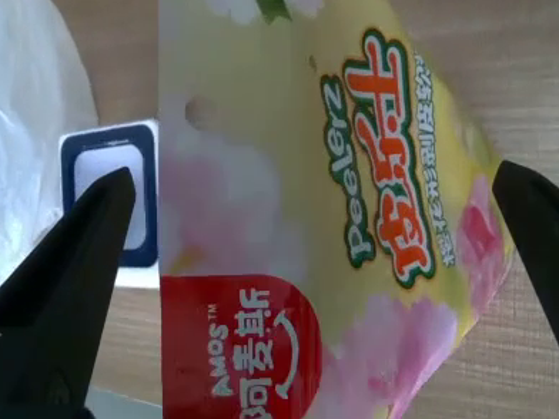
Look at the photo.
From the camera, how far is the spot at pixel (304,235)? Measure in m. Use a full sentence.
Judging by eye, the spot at pixel (304,235) is 0.105 m from the camera.
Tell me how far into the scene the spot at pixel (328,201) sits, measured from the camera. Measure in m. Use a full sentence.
The spot at pixel (328,201) is at a depth of 0.113 m.
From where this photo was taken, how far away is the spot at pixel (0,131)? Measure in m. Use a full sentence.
Judging by eye, the spot at pixel (0,131) is 0.317 m from the camera.
